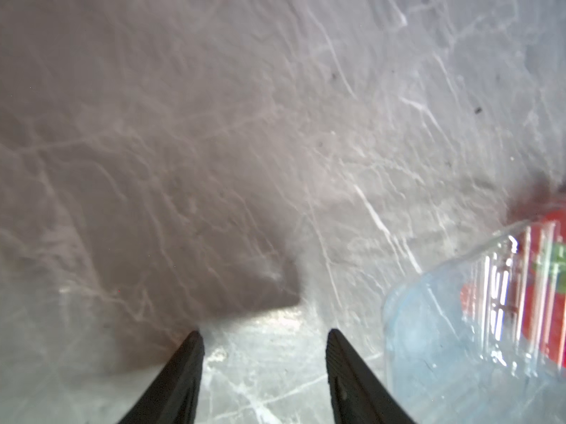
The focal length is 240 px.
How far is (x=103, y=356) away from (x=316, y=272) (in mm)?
89

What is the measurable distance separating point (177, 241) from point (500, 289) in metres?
0.20

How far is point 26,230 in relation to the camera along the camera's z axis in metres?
0.07

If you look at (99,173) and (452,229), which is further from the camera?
(452,229)

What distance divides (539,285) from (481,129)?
0.411 feet

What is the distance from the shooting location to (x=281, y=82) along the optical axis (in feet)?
0.29

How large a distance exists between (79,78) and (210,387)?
0.12m

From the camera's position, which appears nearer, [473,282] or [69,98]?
[69,98]

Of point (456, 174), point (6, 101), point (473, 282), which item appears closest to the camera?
point (6, 101)

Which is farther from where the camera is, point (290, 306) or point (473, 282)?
point (473, 282)

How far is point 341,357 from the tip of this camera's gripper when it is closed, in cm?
3.0

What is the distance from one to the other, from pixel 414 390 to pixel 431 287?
0.209 ft

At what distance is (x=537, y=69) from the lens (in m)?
0.14

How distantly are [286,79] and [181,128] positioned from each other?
0.04 meters

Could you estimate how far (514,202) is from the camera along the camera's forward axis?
5.95 inches

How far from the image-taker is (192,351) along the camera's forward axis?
0.256 ft

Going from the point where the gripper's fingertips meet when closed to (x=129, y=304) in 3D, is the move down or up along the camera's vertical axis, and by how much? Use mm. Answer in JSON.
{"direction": "up", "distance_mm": 17}

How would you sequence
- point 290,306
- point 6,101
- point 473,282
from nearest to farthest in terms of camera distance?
point 6,101 → point 290,306 → point 473,282

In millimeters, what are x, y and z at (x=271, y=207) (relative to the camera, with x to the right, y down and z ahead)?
(-5, -2, 96)

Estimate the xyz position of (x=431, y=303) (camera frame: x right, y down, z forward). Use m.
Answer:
(0.084, 0.049, 0.142)

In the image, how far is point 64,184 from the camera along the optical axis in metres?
0.07

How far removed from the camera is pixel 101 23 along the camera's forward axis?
0.07m

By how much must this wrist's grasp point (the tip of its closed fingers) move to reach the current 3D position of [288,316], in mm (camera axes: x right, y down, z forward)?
(8, -4, 14)

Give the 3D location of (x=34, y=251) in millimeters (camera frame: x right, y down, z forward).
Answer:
(-79, 12, 70)

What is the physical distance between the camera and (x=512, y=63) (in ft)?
0.42

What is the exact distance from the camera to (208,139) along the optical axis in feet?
0.27

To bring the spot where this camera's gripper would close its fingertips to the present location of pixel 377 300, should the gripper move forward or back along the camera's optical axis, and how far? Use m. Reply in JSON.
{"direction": "forward", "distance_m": 0.031}
